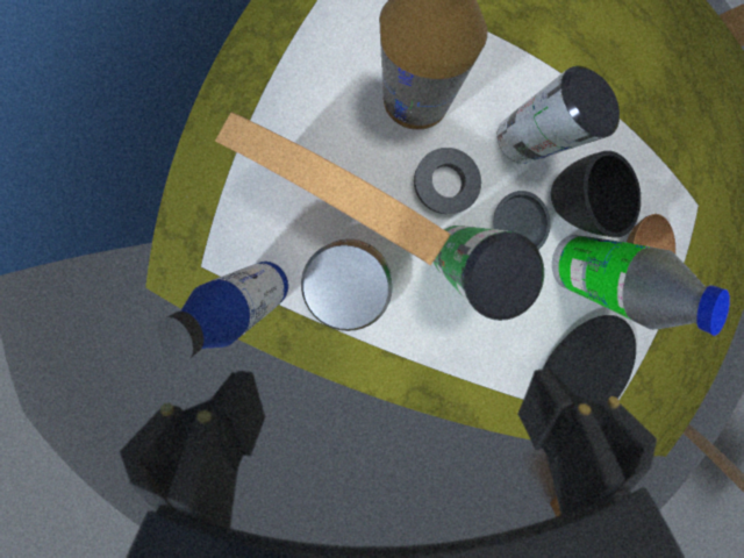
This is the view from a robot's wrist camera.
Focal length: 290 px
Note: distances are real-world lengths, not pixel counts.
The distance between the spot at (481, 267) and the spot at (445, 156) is 14.3 centimeters.
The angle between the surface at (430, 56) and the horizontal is 63 deg.
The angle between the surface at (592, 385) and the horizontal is 0 deg.
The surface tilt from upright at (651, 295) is 25 deg.
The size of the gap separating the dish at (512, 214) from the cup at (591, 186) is 1.0 centimeters.
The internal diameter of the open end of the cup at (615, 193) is 6.9 centimeters.
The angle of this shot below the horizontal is 78 deg.
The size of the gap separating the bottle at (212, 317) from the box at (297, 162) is 8.9 centimeters.
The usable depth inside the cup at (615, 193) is 7.3 centimeters.
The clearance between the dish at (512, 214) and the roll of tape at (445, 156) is 2.4 centimeters.
